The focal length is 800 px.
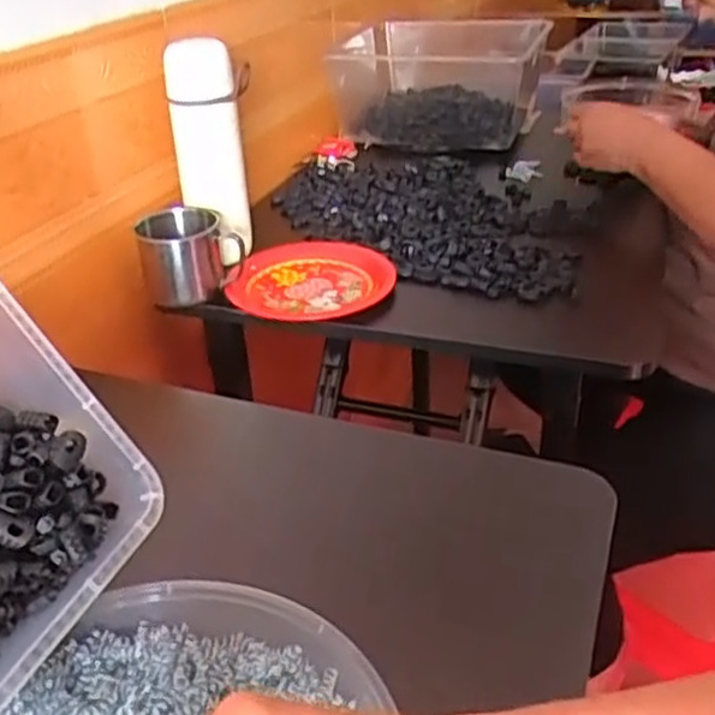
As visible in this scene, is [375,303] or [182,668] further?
[375,303]

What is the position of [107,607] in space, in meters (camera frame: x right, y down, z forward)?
(-0.135, 0.135, 0.434)

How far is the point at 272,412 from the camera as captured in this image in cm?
62.4

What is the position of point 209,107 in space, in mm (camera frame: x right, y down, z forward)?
(-149, -252, 801)

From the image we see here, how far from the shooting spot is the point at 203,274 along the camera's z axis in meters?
0.797

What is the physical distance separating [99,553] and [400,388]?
138.5cm

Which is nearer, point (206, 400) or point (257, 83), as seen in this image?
point (206, 400)

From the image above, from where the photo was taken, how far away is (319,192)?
1.030 metres

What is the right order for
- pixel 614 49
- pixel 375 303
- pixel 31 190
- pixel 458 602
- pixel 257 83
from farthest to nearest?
pixel 614 49
pixel 257 83
pixel 375 303
pixel 31 190
pixel 458 602

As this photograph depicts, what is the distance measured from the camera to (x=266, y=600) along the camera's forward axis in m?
0.428

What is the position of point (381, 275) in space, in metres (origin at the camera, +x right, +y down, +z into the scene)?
(0.025, -0.086, 0.837)

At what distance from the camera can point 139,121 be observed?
0.812 meters

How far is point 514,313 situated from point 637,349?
0.682 feet

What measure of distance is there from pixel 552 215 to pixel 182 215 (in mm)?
445

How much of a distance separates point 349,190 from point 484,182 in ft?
0.612

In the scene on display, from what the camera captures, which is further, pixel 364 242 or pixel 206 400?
pixel 364 242

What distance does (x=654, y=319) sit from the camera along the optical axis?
3.035 feet

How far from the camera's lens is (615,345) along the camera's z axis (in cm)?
92.7

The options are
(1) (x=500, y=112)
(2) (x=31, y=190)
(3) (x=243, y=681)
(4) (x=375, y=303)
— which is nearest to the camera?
(3) (x=243, y=681)

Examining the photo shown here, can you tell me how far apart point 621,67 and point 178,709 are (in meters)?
2.385

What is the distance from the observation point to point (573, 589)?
1.850 ft

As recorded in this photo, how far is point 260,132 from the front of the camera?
1273 millimetres

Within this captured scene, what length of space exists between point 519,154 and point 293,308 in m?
0.553
